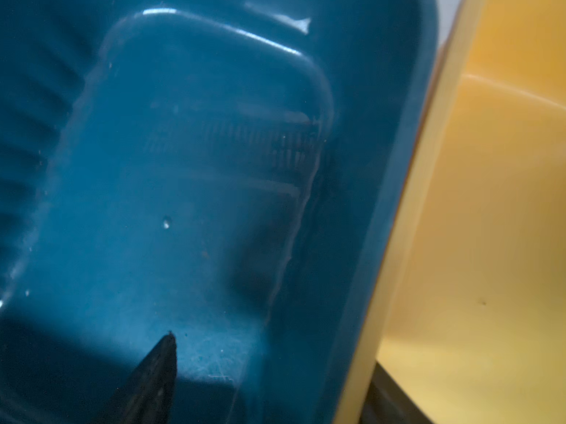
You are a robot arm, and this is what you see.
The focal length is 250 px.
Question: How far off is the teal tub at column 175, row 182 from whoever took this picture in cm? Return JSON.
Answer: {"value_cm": 13.7}

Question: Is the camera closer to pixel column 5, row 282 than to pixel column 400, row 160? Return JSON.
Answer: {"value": false}

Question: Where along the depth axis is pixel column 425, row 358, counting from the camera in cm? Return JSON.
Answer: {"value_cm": 15.4}

